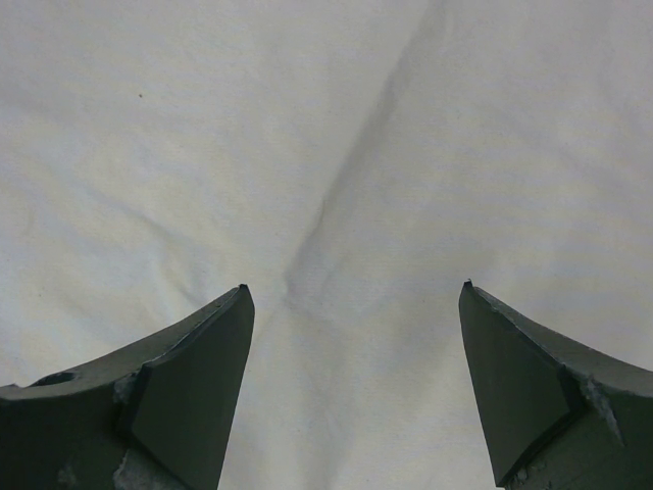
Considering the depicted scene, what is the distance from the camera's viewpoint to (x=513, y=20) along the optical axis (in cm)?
28.0

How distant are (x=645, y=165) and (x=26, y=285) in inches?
15.64

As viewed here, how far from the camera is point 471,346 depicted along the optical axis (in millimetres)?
133

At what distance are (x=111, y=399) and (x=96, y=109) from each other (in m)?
0.267

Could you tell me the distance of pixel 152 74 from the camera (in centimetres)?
28.6

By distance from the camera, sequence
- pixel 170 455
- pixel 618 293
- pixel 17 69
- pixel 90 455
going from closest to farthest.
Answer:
pixel 90 455 < pixel 170 455 < pixel 618 293 < pixel 17 69

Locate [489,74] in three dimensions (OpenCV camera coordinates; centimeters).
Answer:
(10.6, -11.1, 27.8)

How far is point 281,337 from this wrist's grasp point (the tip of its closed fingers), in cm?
13.6

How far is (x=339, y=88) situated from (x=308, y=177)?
0.199ft

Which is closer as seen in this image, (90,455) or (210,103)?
(90,455)

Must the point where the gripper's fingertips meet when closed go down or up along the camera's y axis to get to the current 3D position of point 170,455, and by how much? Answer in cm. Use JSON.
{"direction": "down", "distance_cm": 2.4}

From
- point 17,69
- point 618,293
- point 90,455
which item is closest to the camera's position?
point 90,455

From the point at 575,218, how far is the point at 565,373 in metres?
0.234

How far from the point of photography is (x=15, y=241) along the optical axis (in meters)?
0.282

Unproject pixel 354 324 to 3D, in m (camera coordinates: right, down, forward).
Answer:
(0.018, 0.049, 0.272)

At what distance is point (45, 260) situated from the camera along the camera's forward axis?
0.281 meters

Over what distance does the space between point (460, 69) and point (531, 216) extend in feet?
0.345

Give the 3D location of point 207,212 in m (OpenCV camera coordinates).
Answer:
(-0.073, -0.020, 0.280)

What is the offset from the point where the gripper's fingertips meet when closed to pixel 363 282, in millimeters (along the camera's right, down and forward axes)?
(14, 6, 125)

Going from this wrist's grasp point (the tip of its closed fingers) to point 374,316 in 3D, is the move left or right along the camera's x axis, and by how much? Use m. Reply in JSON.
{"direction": "right", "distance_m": 0.021}

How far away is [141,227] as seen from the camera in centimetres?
28.1

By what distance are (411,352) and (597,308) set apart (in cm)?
12.2

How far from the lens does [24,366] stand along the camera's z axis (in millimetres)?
277

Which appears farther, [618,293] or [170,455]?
[618,293]

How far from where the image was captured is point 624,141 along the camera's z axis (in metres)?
0.272

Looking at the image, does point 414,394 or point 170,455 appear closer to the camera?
point 170,455

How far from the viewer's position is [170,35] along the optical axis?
0.287 metres
